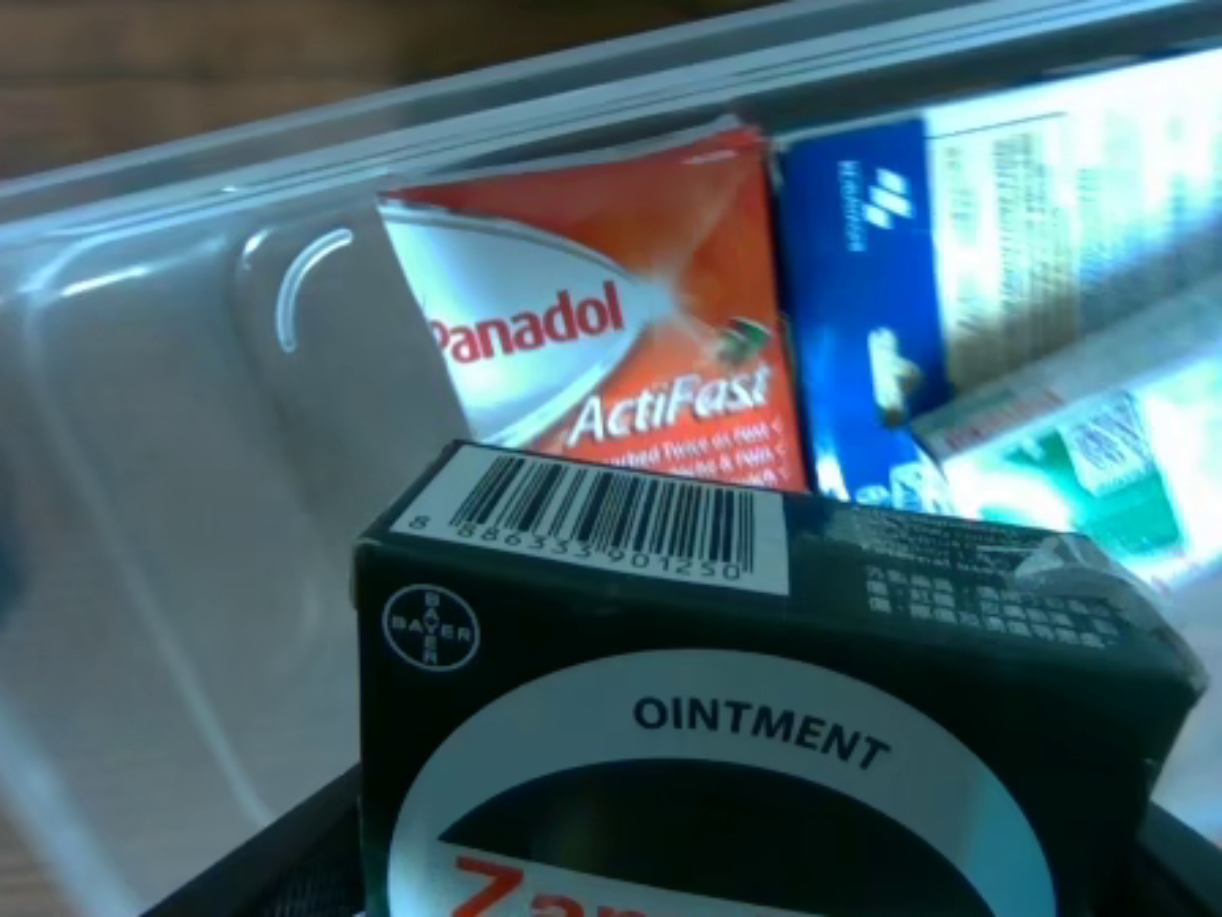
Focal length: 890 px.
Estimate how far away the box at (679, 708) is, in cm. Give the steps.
Real size ≈ 5.9 cm
Edges: (364, 708), (1187, 708)
Size in pixels = 1187 − 364 = 823 px
Depth = focal length × real size ÷ size in pixels = 890 × 5.9 ÷ 823 = 6.4 cm
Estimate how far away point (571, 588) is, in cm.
6.1
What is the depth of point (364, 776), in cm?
6.9
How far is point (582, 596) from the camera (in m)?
0.061
